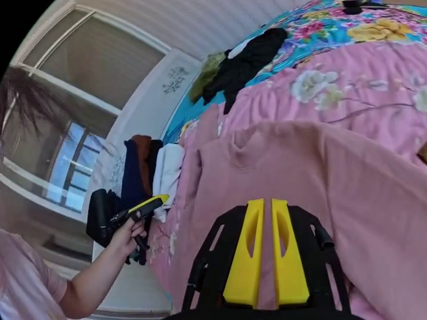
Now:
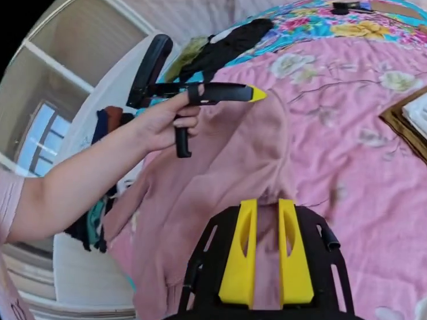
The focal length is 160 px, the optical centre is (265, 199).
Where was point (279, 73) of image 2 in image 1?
[302, 97]
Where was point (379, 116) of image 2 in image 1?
[417, 155]
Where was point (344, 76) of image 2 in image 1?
[373, 98]
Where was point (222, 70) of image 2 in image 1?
[243, 91]
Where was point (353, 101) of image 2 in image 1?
[387, 135]
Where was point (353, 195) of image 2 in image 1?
[381, 256]
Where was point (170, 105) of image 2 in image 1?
moved
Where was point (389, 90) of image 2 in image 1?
out of view
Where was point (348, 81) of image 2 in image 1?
[379, 106]
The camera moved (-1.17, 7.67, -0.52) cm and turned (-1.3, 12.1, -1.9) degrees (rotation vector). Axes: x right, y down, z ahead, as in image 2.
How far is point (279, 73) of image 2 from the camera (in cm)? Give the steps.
Match in image 1: (302, 97)
Lens distortion: too large to triangulate
Depth by eye ≈ 32.9 cm
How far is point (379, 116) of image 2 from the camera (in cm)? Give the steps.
Match in image 1: (417, 155)
Lens distortion: too large to triangulate
Depth by eye ≈ 20.8 cm
